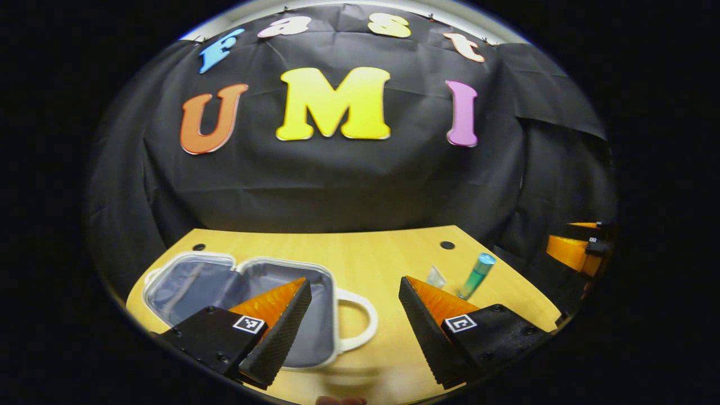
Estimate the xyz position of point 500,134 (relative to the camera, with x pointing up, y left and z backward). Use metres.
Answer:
(0.358, -0.639, -0.559)

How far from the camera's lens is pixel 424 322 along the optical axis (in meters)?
0.076

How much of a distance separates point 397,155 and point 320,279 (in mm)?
457

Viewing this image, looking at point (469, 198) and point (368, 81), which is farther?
point (469, 198)

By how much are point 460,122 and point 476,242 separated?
503 mm

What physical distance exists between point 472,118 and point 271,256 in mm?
888

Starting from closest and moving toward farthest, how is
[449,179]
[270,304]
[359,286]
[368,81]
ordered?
[270,304]
[359,286]
[368,81]
[449,179]

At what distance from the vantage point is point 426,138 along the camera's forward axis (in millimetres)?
533

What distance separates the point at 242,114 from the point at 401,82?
54.7cm

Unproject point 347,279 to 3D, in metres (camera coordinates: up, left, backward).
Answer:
(-0.201, 0.027, -0.387)

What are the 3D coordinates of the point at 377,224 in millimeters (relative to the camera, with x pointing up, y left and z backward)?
(-82, -62, -623)

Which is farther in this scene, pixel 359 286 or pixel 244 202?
pixel 244 202

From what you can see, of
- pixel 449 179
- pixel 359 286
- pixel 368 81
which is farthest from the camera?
pixel 449 179

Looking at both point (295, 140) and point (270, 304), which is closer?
point (270, 304)

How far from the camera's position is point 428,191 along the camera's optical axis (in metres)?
0.600

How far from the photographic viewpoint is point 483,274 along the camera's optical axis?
0.825 ft

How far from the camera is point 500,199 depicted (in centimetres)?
67.3

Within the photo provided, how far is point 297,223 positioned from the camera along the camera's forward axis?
576 millimetres

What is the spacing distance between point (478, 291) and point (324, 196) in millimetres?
542

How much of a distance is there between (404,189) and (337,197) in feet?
0.737

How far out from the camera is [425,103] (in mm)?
493

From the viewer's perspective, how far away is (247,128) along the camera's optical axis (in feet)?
1.453

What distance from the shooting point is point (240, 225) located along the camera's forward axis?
1.768 feet
